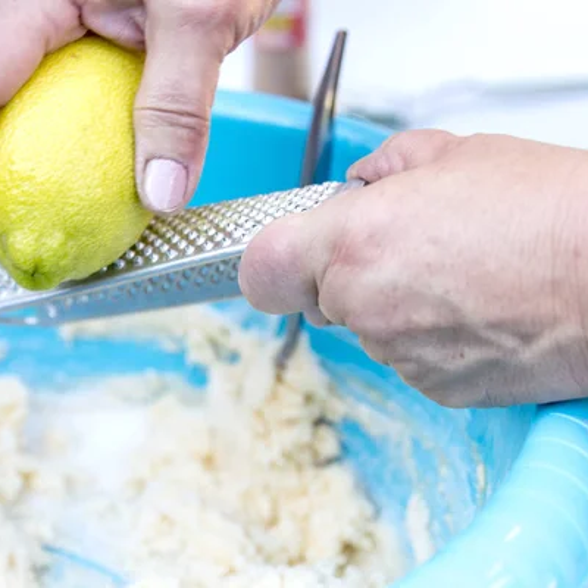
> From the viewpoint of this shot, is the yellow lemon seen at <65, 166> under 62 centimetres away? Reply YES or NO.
YES
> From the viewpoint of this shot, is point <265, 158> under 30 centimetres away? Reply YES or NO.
NO
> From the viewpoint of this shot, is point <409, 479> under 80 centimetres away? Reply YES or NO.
YES
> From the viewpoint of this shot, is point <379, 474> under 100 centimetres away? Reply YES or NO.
YES
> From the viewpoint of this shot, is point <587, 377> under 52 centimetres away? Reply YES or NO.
YES
